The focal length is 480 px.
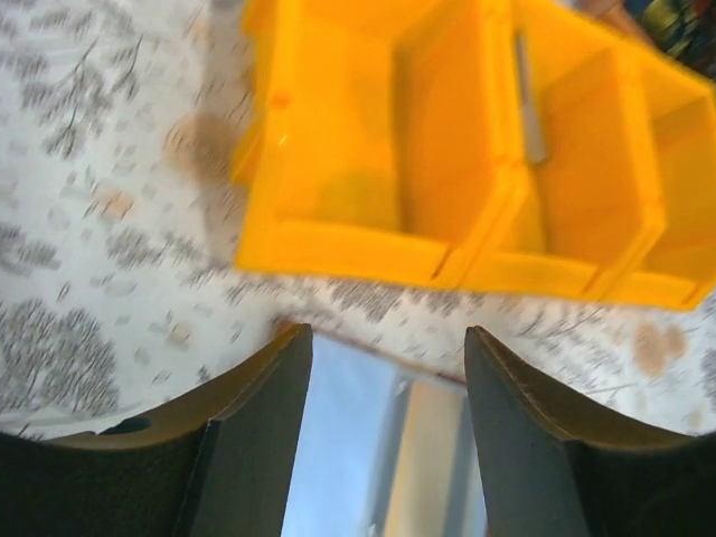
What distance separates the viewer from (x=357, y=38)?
308mm

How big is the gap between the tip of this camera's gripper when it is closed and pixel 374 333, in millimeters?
123

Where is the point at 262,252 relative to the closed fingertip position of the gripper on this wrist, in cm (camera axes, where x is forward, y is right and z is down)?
(6.5, -5.1, -2.7)

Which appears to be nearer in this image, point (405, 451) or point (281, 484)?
point (281, 484)

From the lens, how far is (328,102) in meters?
0.289

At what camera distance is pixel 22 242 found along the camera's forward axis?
21.0 cm

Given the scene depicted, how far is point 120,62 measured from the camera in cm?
24.4

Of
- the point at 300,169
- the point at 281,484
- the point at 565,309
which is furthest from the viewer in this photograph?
the point at 565,309

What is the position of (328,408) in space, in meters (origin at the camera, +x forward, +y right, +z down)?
(0.233, -0.014, 0.068)

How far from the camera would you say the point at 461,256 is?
0.249 meters

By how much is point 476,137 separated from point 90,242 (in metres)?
0.189

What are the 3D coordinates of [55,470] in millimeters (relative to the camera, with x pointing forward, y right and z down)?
(44, -26, 18)

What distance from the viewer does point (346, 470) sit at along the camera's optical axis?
231 mm

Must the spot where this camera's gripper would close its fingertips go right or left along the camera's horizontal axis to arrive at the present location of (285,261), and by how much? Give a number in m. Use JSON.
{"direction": "left", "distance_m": 0.042}

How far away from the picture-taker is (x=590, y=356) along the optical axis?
0.345 metres

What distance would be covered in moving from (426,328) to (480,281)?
45 mm

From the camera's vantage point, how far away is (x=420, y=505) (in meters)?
0.247

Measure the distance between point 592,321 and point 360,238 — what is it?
227 millimetres

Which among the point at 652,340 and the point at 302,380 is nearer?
the point at 302,380

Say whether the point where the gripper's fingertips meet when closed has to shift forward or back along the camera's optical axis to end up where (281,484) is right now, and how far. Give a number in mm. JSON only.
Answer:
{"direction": "back", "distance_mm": 37}

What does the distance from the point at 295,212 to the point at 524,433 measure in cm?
20.1

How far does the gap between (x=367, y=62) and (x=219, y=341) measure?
0.645 ft

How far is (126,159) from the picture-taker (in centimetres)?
23.5

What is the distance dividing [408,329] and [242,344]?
0.096 metres

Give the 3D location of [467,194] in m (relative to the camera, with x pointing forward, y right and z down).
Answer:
(0.247, 0.057, -0.039)

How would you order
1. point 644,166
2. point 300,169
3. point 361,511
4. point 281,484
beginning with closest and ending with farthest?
point 281,484
point 361,511
point 300,169
point 644,166
